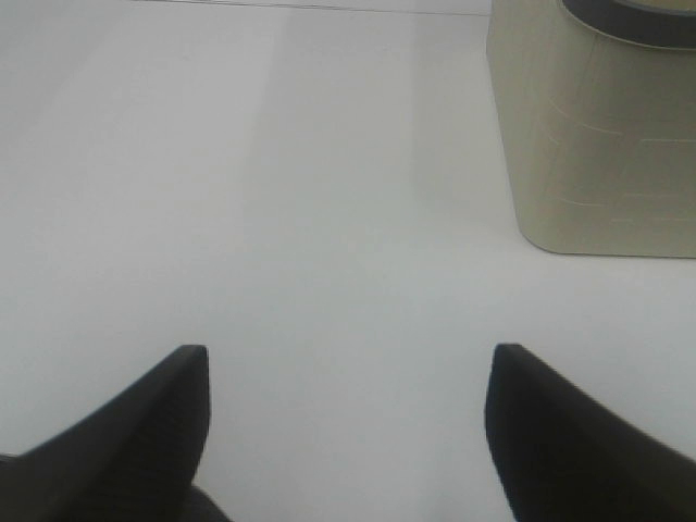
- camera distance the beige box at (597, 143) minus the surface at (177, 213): -0.13 m
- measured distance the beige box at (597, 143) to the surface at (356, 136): 0.24 m
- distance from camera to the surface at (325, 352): 0.38 m
